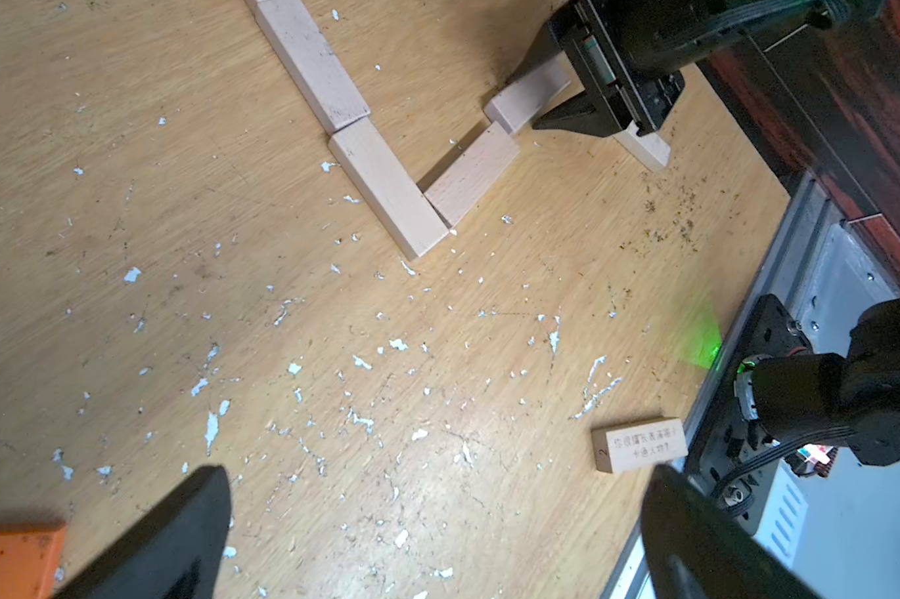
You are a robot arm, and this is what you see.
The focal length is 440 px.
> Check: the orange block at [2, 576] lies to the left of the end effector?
Yes.
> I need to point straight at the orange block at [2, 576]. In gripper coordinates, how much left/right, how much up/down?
Left: 15.9 cm, down: 9.3 cm.
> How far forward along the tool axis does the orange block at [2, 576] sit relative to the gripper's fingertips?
3.2 cm.
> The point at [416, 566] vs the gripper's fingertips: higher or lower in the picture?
Lower.
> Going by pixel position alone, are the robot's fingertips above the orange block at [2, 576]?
Yes.
